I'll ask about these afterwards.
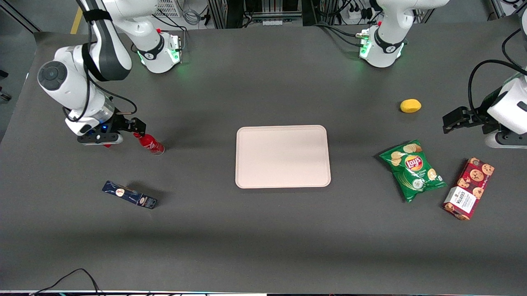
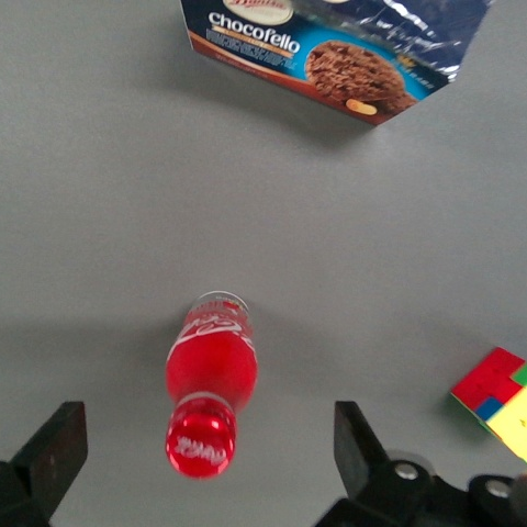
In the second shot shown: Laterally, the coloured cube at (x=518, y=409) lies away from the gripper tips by 0.214 m right.
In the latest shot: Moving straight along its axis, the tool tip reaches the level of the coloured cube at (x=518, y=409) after 0.139 m.
